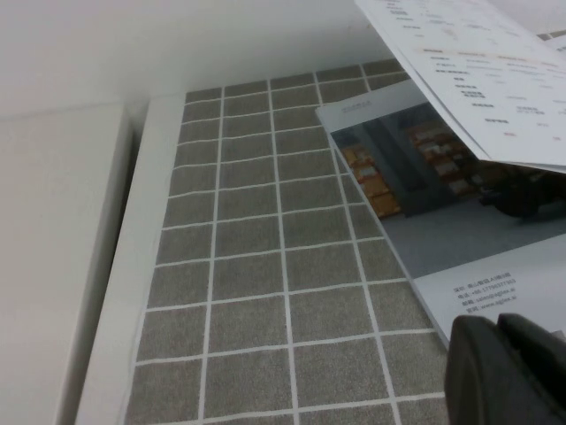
Q: Judging by depth only, is the surface at 86,62 nearer to the viewer than the white block at pixel 54,221? Write 1 for yes and 0 for no.
A: 0
Q: Judging by depth only, is the surface at 29,190 nearer to the viewer than the surface at 453,274? Write 1 for yes and 0 for no.
A: 0
Q: Judging by depth only, is the surface at 363,178 nearer to the viewer than the surface at 457,237? Write 1 for yes and 0 for no.
A: 0
